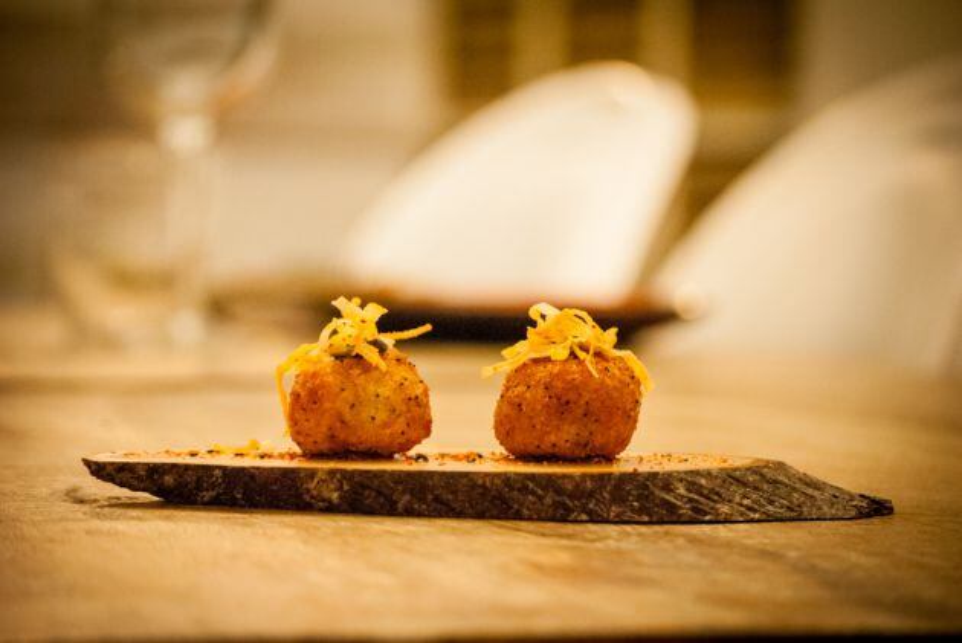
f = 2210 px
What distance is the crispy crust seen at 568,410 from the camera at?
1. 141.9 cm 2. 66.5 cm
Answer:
2
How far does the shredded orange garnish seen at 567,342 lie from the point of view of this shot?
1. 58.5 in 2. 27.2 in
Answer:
2
